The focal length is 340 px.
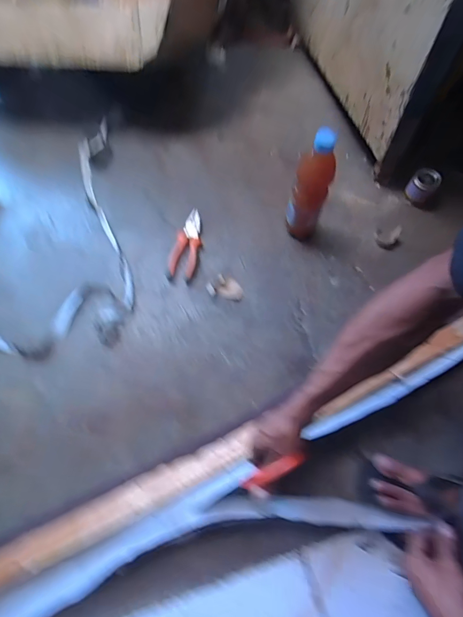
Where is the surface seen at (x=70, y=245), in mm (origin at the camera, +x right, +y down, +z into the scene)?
(-351, -138, 742)

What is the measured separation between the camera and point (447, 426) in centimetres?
59.1

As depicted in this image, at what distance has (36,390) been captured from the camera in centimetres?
61.8

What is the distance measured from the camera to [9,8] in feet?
2.20

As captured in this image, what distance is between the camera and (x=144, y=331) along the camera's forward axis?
0.66 metres

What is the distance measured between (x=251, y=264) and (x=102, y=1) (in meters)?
0.56

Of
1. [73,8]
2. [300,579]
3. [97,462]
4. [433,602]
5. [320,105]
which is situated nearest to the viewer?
[433,602]

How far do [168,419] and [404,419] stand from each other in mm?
425

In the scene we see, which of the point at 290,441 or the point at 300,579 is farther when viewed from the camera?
the point at 300,579

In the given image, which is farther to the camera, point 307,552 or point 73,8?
point 73,8

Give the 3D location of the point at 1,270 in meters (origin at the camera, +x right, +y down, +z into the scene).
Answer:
(-0.492, -0.081, 0.726)

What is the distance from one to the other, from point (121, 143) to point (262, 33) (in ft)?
1.72

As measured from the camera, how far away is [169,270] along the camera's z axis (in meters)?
0.70

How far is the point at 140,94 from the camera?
3.087 feet

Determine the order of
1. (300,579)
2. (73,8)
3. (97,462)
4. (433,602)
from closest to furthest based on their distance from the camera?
(433,602), (300,579), (97,462), (73,8)

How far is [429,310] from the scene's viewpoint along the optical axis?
0.38m

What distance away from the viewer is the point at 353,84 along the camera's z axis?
0.75m

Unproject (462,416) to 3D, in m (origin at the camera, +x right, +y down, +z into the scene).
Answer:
(0.401, 0.188, 0.590)

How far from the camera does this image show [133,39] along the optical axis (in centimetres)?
66.6

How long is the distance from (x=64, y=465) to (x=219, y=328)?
1.162 feet

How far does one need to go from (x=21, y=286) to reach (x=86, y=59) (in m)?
0.49

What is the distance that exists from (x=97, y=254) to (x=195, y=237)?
21.3 centimetres

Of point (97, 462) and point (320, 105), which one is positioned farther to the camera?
point (320, 105)
